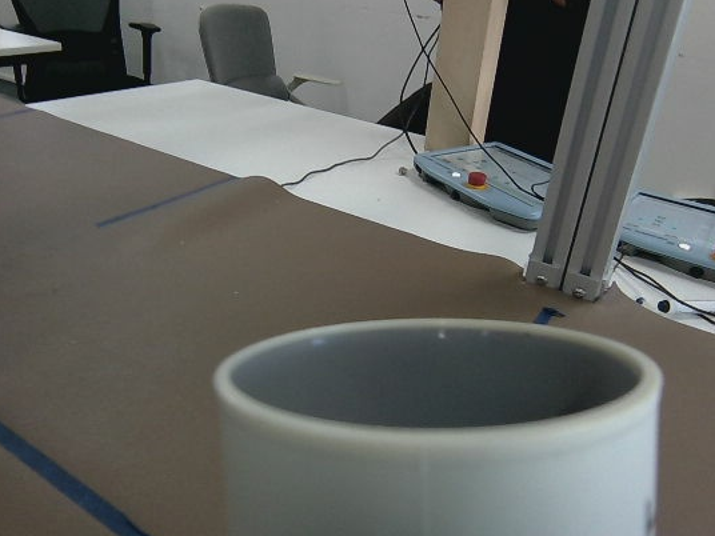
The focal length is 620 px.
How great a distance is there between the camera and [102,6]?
9.372 ft

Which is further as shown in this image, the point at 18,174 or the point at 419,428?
the point at 18,174

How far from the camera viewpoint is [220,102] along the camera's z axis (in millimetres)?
1457

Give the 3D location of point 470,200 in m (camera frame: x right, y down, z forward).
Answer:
(0.177, -0.106, 0.968)

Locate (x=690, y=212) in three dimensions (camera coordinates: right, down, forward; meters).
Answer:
(0.517, -0.086, 0.957)

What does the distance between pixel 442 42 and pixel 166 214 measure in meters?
0.731

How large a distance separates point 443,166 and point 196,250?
0.596 metres

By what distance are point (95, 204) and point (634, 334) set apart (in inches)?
20.66

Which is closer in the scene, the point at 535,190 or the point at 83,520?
the point at 83,520

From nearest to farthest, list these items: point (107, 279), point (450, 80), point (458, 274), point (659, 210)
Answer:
point (107, 279) → point (458, 274) → point (659, 210) → point (450, 80)

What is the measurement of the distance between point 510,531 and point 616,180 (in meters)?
0.426

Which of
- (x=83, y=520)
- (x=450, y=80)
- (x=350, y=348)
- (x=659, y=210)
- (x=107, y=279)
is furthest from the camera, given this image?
(x=450, y=80)

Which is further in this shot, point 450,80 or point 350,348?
point 450,80

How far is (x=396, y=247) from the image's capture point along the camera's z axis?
0.602m

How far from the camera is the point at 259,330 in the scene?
460 mm

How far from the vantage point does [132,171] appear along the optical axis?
28.75 inches

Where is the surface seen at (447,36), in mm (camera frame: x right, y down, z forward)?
(167, -430, 1145)

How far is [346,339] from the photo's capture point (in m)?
0.154

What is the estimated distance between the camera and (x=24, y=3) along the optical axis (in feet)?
8.761

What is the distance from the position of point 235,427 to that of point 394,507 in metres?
0.031

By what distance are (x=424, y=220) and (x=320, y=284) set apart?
43.1 cm

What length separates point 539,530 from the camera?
0.098m

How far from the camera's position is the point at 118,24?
9.543 feet
